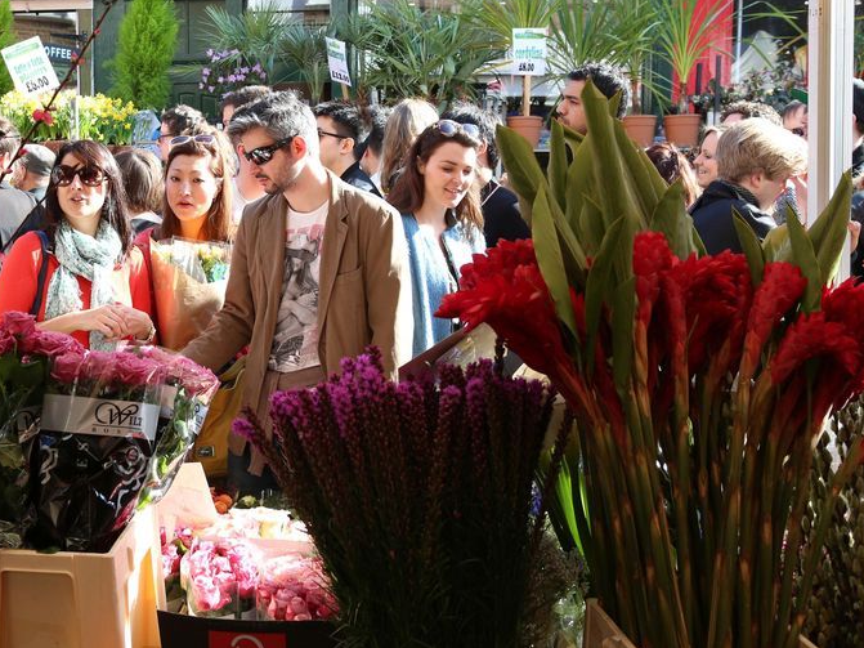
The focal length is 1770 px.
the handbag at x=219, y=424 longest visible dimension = 0.30 m
